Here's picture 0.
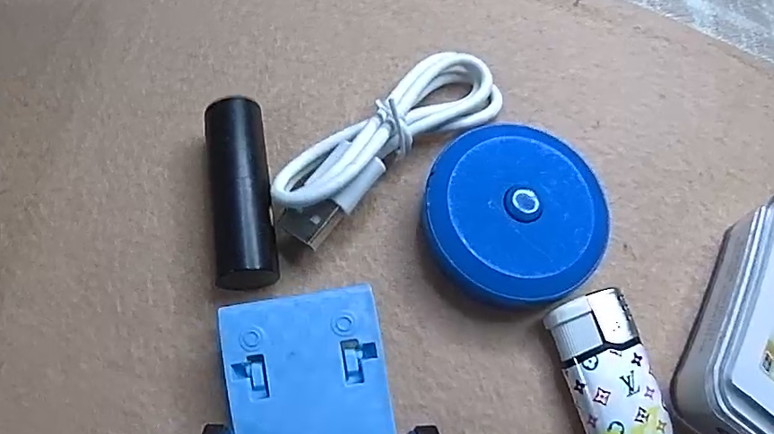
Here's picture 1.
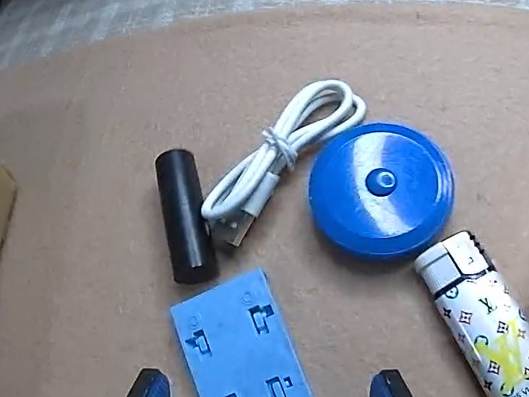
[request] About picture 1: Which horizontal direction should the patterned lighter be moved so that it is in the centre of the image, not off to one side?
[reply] Left.
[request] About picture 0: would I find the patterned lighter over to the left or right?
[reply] Right.
